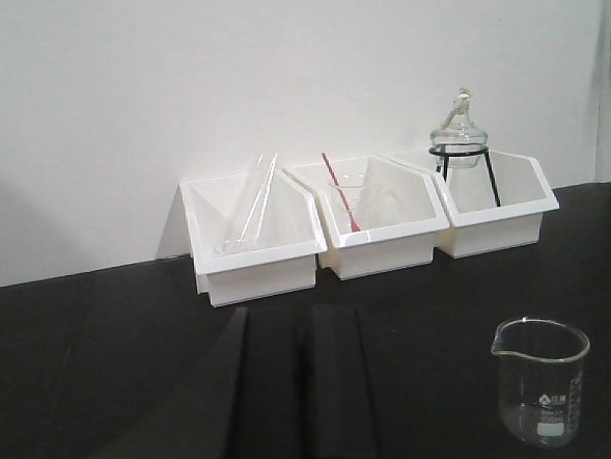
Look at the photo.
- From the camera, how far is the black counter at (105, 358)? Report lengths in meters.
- I'd say 0.521 meters.
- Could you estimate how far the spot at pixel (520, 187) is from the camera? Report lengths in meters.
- Its depth is about 0.717 meters.
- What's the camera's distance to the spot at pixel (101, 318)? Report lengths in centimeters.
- It's 60.6 centimeters away.
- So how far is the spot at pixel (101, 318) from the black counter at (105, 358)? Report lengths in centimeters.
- Approximately 9.8 centimeters.
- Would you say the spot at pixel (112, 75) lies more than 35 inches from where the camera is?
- no
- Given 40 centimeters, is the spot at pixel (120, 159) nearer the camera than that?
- no
